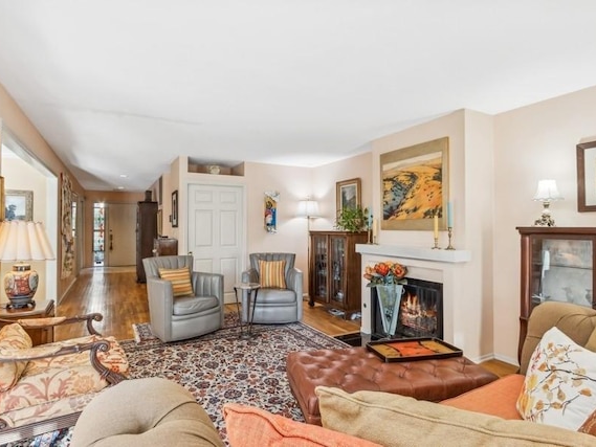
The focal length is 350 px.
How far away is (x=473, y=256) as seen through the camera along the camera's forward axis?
330 centimetres

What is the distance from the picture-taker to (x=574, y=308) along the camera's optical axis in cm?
175

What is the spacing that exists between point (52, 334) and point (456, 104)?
152 inches

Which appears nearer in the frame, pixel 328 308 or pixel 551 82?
pixel 551 82

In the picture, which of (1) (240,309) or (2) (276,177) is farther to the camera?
(2) (276,177)

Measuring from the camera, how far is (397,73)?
2513 mm

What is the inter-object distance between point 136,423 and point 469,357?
3.23m

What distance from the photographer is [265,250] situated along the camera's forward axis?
604 cm

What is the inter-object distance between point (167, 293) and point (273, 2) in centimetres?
299

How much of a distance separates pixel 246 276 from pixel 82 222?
7.18 meters

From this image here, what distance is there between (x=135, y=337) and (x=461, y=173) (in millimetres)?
3862

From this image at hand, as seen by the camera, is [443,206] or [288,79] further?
[443,206]

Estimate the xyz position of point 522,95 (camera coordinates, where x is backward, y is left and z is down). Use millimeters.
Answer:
(-2907, -1872, -1067)

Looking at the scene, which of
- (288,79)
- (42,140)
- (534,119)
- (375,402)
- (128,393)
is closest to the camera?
(375,402)

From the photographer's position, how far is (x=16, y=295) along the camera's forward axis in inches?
105

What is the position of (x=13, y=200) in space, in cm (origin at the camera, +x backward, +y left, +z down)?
(-493, 407, -33)

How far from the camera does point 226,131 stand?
13.3 feet

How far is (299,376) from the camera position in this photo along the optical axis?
2078 mm

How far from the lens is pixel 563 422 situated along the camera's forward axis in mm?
1159

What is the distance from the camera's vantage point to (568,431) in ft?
1.93

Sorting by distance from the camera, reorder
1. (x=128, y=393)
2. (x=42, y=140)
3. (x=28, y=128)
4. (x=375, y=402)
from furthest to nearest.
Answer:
1. (x=42, y=140)
2. (x=28, y=128)
3. (x=128, y=393)
4. (x=375, y=402)

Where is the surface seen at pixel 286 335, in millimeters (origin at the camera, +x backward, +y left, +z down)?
(-4003, 134, 1294)

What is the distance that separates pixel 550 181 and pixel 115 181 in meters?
8.58
